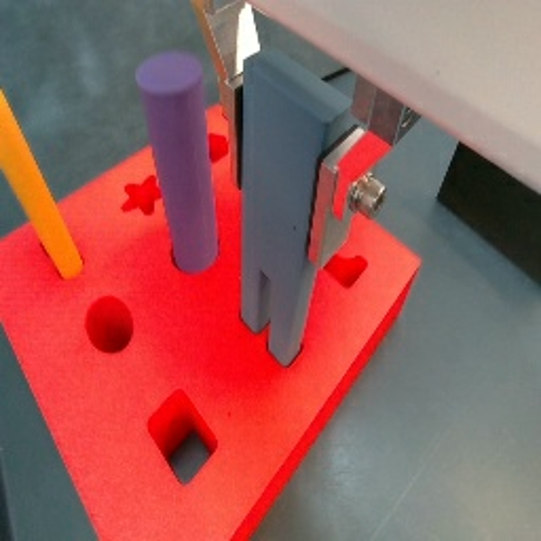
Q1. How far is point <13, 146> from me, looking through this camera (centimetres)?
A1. 17.1 centimetres

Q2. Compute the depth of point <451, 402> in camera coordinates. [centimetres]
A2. 23.8 centimetres

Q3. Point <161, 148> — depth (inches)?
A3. 6.9 inches

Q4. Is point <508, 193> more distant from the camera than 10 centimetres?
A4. yep

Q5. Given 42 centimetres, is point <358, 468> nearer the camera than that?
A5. yep

